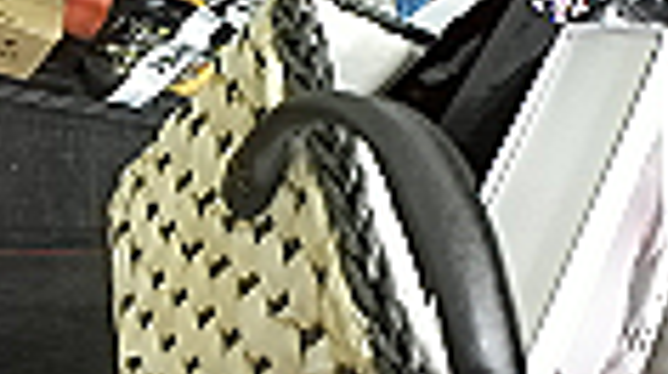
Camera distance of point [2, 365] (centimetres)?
about 113.0 centimetres
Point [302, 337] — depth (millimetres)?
about 156 millimetres
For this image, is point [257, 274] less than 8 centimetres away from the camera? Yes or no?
no
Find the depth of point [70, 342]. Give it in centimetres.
about 124.0 centimetres
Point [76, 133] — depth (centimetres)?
about 138.6 centimetres
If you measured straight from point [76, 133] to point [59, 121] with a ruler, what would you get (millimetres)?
about 49 millimetres
